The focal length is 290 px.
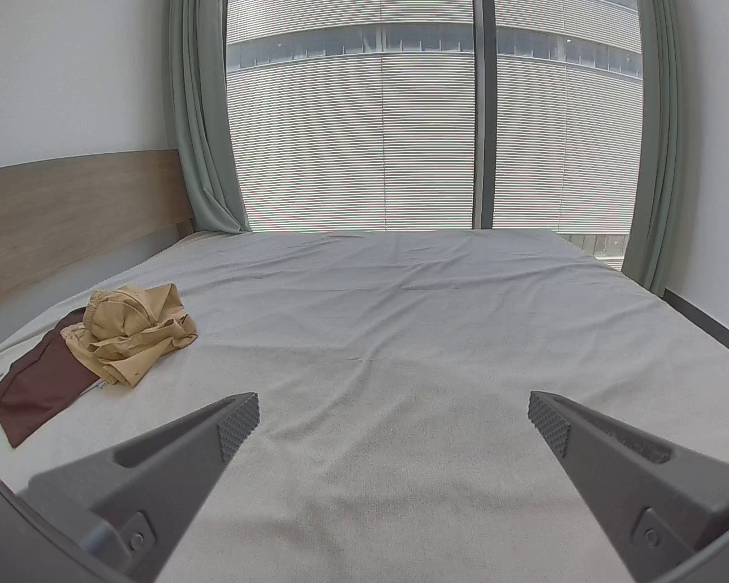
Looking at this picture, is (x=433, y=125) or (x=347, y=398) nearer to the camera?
(x=347, y=398)

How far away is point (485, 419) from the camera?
15.63 inches

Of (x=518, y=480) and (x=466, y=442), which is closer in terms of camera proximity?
(x=518, y=480)

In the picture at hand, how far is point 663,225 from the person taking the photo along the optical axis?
1065 mm

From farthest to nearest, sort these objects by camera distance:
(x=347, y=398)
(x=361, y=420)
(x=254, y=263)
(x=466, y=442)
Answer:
(x=254, y=263) > (x=347, y=398) > (x=361, y=420) > (x=466, y=442)

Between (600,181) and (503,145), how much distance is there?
60.3 cm

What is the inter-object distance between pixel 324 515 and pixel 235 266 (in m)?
0.924

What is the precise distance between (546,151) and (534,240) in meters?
0.497

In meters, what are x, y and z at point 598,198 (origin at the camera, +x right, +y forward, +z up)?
(1.264, 1.239, 0.467)

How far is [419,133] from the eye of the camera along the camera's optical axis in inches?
53.04

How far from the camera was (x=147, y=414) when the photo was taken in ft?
1.425

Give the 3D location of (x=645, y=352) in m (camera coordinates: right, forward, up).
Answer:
(0.560, 0.440, -0.146)

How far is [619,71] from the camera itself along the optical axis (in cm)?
92.8

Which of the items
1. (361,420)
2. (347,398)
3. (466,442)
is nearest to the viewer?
(466,442)

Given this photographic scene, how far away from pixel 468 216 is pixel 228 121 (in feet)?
4.516

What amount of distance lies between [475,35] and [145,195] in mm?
1816

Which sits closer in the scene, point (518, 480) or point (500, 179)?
point (518, 480)

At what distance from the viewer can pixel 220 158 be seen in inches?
53.01

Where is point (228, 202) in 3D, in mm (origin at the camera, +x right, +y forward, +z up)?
(-740, 1463, 459)

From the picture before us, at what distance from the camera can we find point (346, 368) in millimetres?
537

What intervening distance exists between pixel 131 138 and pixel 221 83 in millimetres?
521

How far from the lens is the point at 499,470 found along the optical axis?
12.66 inches

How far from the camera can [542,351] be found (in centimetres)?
51.2
